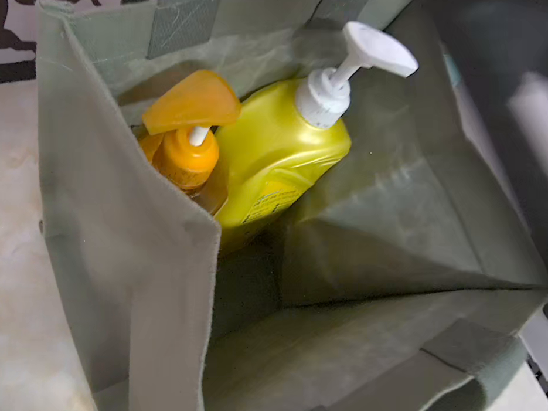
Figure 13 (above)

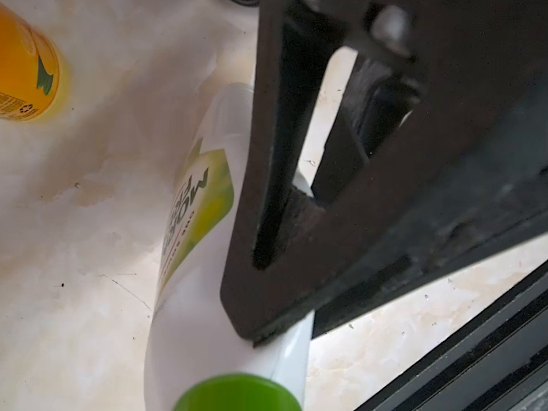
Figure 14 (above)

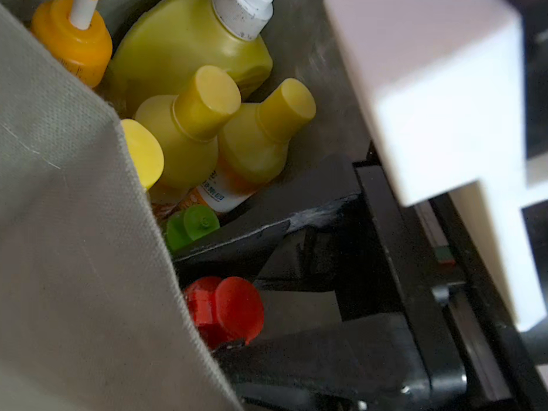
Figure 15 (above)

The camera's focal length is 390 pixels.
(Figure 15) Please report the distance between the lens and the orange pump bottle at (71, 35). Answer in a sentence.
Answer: The orange pump bottle at (71, 35) appears at a camera distance of 17.2 centimetres.
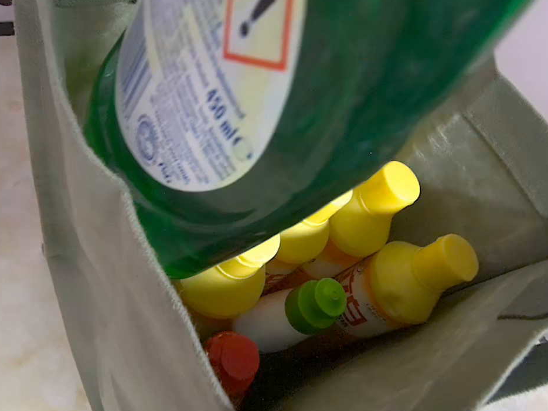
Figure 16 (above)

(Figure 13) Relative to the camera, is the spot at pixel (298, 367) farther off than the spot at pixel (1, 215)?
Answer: no
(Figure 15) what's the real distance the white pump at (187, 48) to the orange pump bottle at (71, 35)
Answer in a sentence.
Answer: The white pump at (187, 48) and the orange pump bottle at (71, 35) are 9.0 centimetres apart.
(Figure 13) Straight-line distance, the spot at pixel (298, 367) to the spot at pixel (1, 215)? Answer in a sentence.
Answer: The distance from the spot at pixel (298, 367) to the spot at pixel (1, 215) is 32.2 centimetres.
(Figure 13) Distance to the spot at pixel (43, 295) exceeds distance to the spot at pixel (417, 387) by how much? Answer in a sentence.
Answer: From the camera, the spot at pixel (43, 295) is more distant than the spot at pixel (417, 387) by 15.1 centimetres.
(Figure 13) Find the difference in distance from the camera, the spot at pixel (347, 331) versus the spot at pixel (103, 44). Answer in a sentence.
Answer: The spot at pixel (347, 331) sits deeper in the scene than the spot at pixel (103, 44), by 9.1 centimetres.
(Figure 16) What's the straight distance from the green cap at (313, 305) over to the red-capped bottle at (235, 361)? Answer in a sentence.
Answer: A straight line from the green cap at (313, 305) to the red-capped bottle at (235, 361) would be 7.0 centimetres long.
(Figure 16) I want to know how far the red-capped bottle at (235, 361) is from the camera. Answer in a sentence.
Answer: The camera's distance to the red-capped bottle at (235, 361) comes out to 19.3 centimetres.
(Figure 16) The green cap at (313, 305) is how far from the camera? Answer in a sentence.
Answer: The green cap at (313, 305) is at a depth of 24.6 centimetres.
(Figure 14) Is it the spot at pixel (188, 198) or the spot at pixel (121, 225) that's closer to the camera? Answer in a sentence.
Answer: Between the spot at pixel (188, 198) and the spot at pixel (121, 225), the lens is nearest to the spot at pixel (188, 198).
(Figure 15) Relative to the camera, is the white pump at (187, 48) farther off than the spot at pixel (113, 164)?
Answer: yes
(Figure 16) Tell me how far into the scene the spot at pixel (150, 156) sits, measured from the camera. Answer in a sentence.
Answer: The distance from the camera to the spot at pixel (150, 156) is 11.6 centimetres.
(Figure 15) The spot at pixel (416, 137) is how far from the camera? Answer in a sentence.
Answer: The photo places the spot at pixel (416, 137) at a depth of 6.5 centimetres.
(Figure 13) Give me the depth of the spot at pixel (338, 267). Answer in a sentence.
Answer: Seen from the camera, the spot at pixel (338, 267) lies at a depth of 35.8 centimetres.
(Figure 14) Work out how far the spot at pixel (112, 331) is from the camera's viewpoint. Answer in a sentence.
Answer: The spot at pixel (112, 331) lies at roughly 25.4 centimetres from the camera.
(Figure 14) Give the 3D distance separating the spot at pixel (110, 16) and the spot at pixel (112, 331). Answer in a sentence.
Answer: The spot at pixel (110, 16) and the spot at pixel (112, 331) sit about 19.1 centimetres from each other.
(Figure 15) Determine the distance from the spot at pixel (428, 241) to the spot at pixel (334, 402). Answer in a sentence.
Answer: From the spot at pixel (428, 241) to the spot at pixel (334, 402) it is 5.5 centimetres.
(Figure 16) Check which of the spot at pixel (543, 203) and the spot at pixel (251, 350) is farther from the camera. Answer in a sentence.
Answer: Between the spot at pixel (543, 203) and the spot at pixel (251, 350), the one lying at greater depth is the spot at pixel (543, 203).
